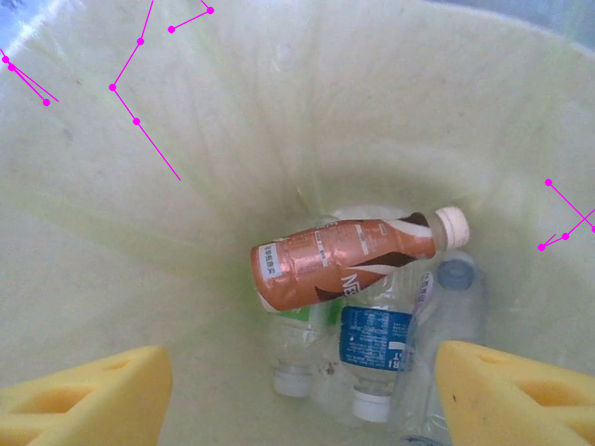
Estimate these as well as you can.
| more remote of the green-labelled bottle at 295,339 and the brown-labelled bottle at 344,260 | green-labelled bottle |
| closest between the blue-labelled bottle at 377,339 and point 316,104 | point 316,104 |
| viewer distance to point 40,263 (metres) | 0.14 |
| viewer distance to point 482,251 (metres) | 0.30 |
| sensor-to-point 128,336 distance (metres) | 0.19 |
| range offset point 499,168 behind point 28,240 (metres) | 0.07 |
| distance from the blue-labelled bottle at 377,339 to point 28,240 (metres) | 0.25 |
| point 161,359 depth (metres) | 0.09 |
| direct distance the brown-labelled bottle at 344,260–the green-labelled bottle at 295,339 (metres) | 0.12 |
